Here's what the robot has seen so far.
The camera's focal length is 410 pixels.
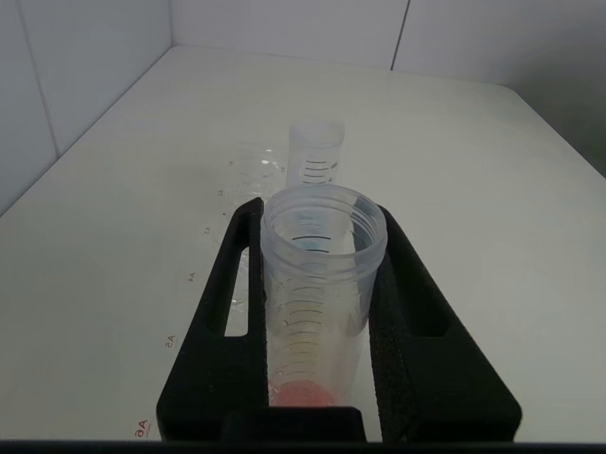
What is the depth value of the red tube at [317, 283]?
About 99 millimeters.

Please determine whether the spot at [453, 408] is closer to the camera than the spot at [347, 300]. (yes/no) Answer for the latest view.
Yes.

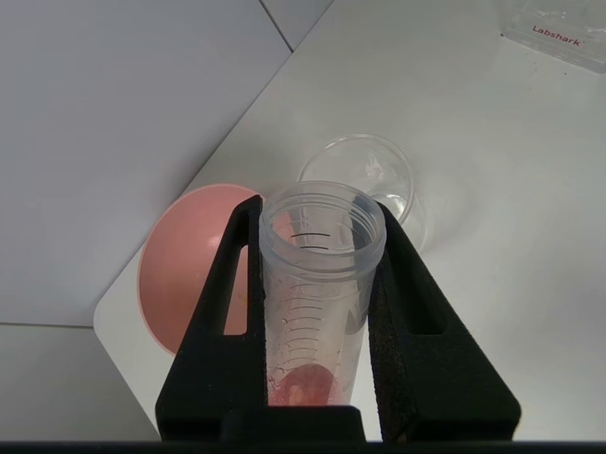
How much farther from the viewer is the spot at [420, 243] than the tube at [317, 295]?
About 250 millimeters.

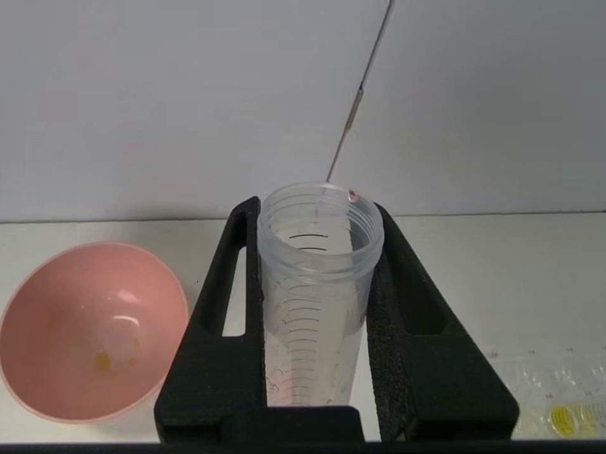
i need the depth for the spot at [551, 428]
About 416 millimeters.

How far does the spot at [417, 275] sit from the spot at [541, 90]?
About 321 millimeters.

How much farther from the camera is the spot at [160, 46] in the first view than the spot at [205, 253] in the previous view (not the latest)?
234 millimeters.

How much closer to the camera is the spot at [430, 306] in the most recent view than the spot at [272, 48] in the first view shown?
594 millimeters.

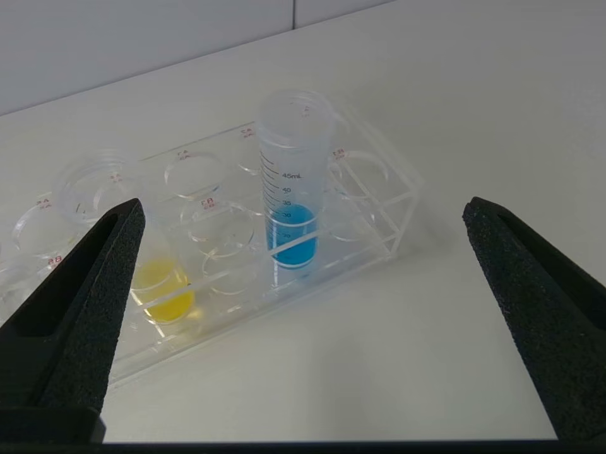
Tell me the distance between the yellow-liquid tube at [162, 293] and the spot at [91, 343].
About 120 millimeters.

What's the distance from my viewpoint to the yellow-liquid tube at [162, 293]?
About 197 millimeters.

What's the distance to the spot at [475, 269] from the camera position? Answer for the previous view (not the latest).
About 491 millimeters.

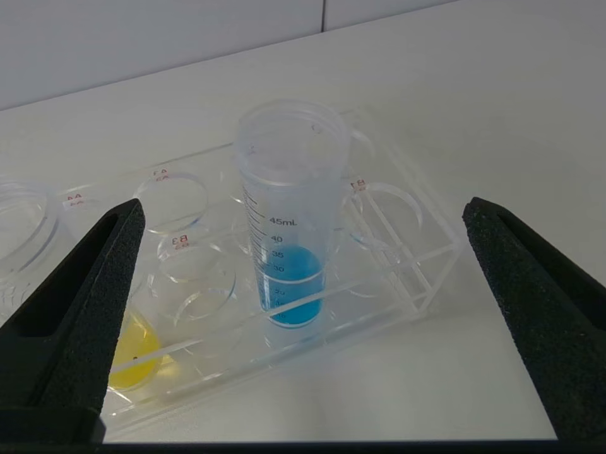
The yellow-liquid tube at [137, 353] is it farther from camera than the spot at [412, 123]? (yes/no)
No.

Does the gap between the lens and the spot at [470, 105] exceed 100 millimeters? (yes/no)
Yes.

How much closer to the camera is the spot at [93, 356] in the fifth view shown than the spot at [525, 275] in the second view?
238 millimeters.

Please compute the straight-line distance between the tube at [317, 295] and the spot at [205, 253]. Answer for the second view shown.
About 306 millimeters.

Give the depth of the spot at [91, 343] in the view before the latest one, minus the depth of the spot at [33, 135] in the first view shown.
-259 millimeters.

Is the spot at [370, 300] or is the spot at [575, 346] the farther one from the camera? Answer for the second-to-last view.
The spot at [370, 300].

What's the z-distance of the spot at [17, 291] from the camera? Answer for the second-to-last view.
About 241 millimeters.

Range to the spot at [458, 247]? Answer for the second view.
About 341 millimeters.

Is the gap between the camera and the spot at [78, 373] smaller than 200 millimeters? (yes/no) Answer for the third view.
No.

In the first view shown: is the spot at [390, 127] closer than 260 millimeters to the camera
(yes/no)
No.

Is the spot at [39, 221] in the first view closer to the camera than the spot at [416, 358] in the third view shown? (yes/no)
No.

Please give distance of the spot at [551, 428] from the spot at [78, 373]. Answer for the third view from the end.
About 457 millimeters.

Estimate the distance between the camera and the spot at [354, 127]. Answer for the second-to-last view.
About 333 millimeters.

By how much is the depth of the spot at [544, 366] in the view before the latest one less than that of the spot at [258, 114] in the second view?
356 millimeters.

